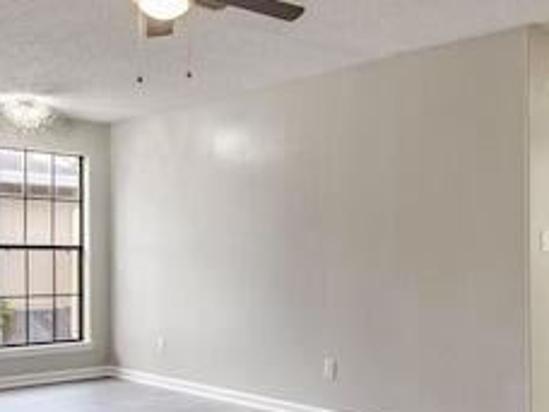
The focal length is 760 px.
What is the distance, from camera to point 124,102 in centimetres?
658

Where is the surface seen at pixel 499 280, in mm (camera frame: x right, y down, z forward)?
(1292, 435, 4337)

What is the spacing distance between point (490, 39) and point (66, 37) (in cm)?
248

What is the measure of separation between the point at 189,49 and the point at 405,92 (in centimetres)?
138

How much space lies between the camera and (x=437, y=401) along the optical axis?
15.1 ft

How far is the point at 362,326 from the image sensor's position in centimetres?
508

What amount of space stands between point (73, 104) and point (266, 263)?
2.28 meters

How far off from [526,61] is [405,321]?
1.70m

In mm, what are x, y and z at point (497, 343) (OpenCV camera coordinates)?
(1279, 793, 4304)

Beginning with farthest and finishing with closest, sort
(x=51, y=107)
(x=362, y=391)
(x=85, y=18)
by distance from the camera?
(x=51, y=107)
(x=362, y=391)
(x=85, y=18)

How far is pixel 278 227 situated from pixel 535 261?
208 centimetres

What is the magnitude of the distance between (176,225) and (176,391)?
1.45 m

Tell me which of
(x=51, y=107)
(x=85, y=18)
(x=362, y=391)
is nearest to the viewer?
(x=85, y=18)

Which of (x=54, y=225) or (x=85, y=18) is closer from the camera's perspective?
(x=85, y=18)

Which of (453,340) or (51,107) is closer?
(453,340)

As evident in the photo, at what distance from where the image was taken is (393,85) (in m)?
5.01

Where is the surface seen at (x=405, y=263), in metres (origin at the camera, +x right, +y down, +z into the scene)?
(0.84, 0.38, 4.85)

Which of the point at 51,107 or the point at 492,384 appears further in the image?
the point at 51,107

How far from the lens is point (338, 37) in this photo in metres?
4.58

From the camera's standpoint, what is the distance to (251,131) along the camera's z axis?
604cm

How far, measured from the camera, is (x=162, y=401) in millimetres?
6057

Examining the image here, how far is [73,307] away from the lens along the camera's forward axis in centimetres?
747

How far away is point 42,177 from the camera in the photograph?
7.40 meters
